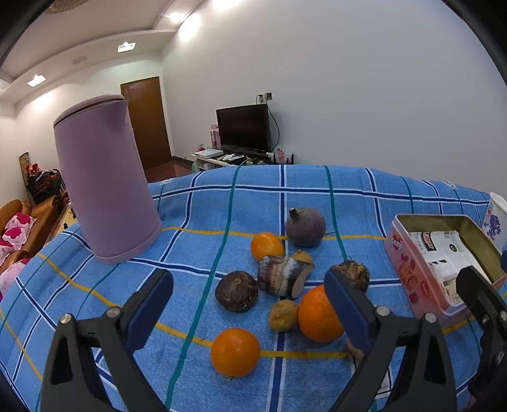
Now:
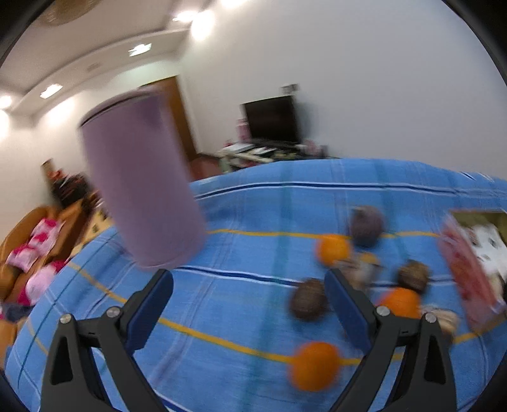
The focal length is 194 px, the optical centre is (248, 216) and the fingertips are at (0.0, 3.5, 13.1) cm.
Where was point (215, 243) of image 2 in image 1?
[165, 239]
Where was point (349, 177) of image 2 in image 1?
[297, 182]
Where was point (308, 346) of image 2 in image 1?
[227, 333]
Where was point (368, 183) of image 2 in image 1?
[315, 188]
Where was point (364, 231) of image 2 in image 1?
[302, 231]
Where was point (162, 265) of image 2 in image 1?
[117, 256]
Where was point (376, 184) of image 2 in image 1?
[324, 189]
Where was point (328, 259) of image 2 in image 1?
[259, 255]
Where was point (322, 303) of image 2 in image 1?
[249, 294]
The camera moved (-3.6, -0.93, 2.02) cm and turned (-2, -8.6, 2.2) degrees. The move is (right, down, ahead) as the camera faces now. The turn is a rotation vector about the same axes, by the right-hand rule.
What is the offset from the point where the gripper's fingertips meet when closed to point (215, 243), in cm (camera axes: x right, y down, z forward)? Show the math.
Match in image 1: (165, 239)
Lens distortion: too large to triangulate
Estimated depth ≈ 26.7 cm
Right of the camera = (x - centre x) * depth / focal length = (215 - 248) * 26.7 / 194 = -4.5 cm
Down from the camera = (y - centre y) * depth / focal length = (243 - 216) * 26.7 / 194 = 3.7 cm
From the fingertips = (right, down, depth) - fingertips = (-4.5, 3.7, 26.7) - (0.0, 3.5, 13.1) = (-4.5, 0.2, 13.6) cm
Between the fingers? no
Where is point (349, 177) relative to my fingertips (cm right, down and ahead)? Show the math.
Match in image 1: (297, 182)
Lens distortion: too large to triangulate
Estimated depth ≈ 25.8 cm
Right of the camera ≈ 15.2 cm
Down from the camera ≈ -5.9 cm
From the fingertips = (right, down, depth) - fingertips = (15.2, -5.9, 25.8) - (0.0, 3.5, 13.1) = (15.2, -9.4, 12.7) cm
Between the fingers? no
